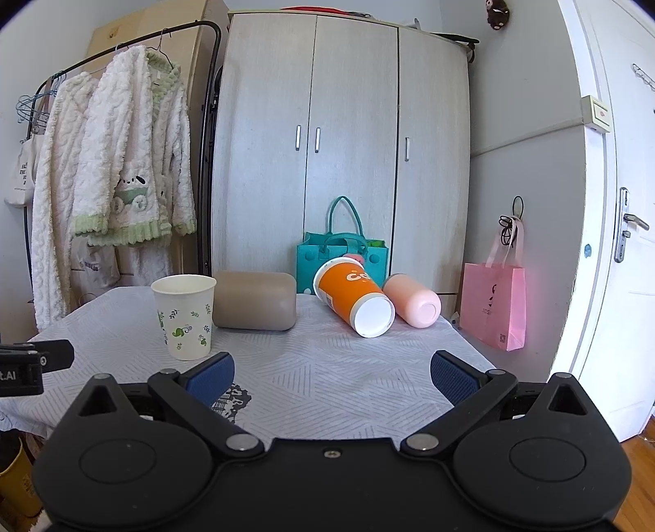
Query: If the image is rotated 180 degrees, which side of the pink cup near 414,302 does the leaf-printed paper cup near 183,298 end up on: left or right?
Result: right
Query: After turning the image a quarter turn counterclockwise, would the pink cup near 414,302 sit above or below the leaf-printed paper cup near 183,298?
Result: above
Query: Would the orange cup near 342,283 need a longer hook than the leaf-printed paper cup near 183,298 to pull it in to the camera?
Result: yes
